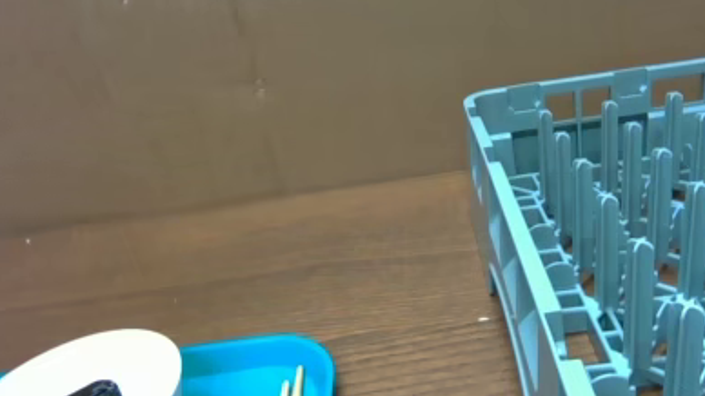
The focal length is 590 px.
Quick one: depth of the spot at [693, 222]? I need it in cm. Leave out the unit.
31.8

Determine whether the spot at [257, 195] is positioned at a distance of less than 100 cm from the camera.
Yes.

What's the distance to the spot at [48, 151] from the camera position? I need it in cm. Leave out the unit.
65.0

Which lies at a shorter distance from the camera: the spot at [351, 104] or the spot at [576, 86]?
spot at [576, 86]

